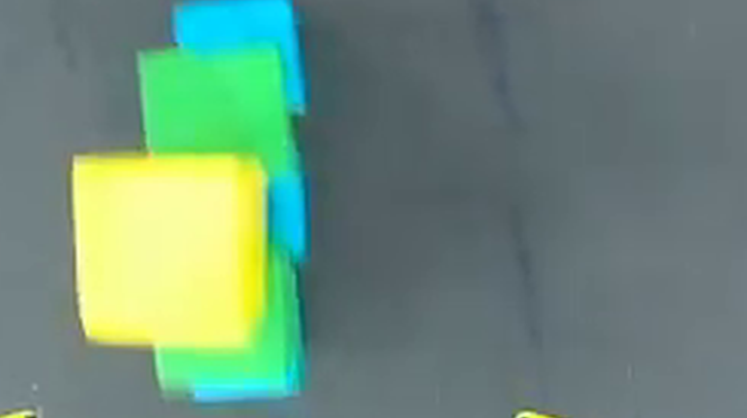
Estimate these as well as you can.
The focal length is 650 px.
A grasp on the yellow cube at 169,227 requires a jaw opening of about 0.033 metres.
